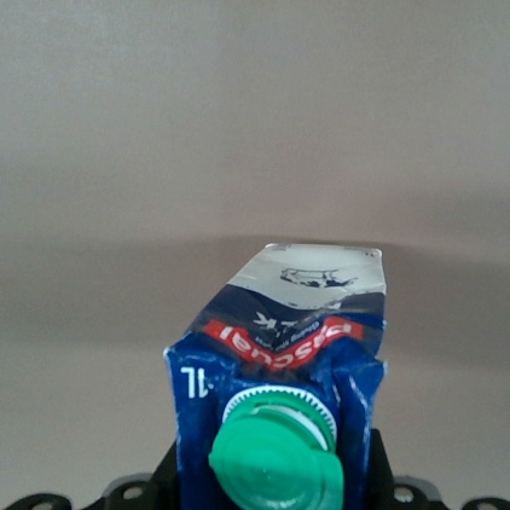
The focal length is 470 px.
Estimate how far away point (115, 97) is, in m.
0.316
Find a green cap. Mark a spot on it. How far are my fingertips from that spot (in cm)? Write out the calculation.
Where the fingertips would meet: at (284, 453), depth ≈ 16.4 cm
Green cap: at (276, 463), depth ≈ 11.3 cm
Forward = object depth - fingertip depth = 11.3 - 16.4 = -5.1 cm
Right of the fingertips ≈ 0.1 cm
Down from the fingertips ≈ -1.6 cm
Straight-line distance = sqrt(forward^2 + right^2 + down^2) = sqrt((-5.1)^2 + 0.1^2 + (-1.6)^2) = 5.3 cm
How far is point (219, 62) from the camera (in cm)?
30.7
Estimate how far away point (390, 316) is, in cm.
37.1
